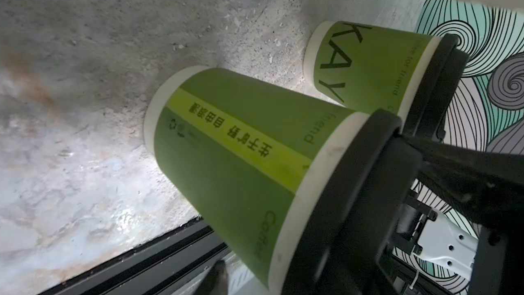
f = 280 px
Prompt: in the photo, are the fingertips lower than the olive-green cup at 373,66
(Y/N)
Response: Y

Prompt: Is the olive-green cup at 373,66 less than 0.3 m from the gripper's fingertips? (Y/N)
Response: Y

